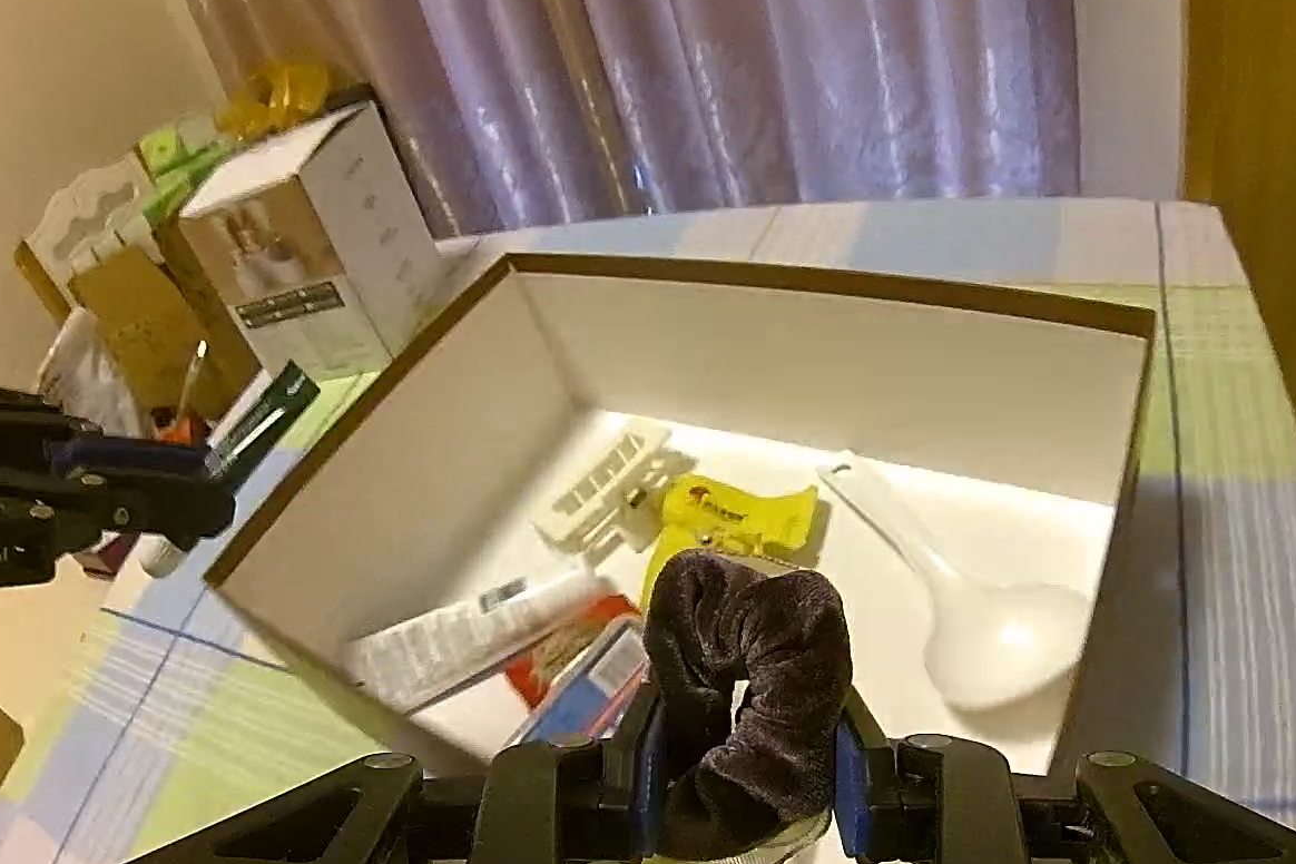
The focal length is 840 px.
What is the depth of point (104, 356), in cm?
100.3
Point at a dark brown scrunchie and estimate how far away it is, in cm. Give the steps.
Location: (726, 621)
Edge pixels: (743, 565), (759, 842)
Span in the image = sqrt((759 - 743)^2 + (842 - 565)^2) = 277 px
Physical span: about 4.3 cm
Distance = focal length * physical span / span in the image = 840 * 4.3 / 277 = 13.0 cm
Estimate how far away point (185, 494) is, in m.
0.208
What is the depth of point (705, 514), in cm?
41.9
